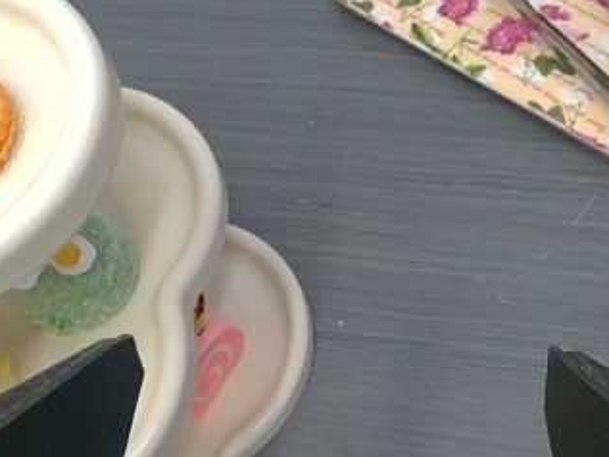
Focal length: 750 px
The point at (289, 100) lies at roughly 53.5 cm from the camera.
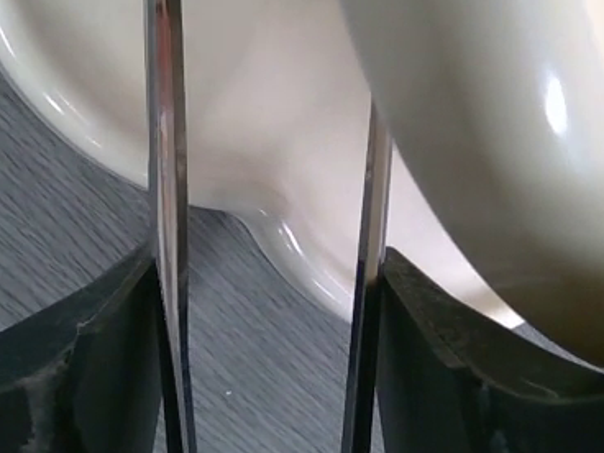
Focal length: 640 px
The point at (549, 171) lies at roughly 6.7 cm from the camera.
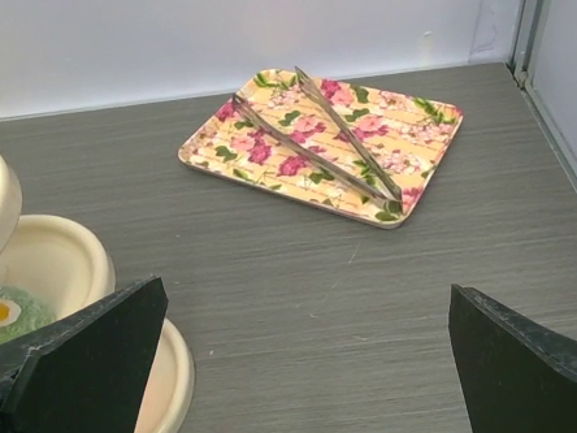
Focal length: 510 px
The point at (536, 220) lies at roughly 49.4 cm from the camera.
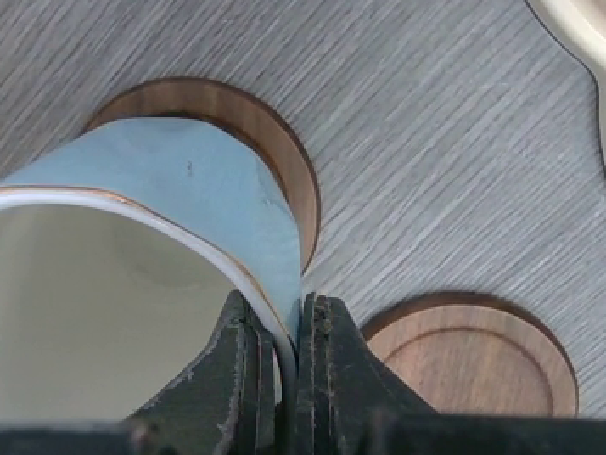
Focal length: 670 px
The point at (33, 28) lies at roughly 22.1 cm from the camera.
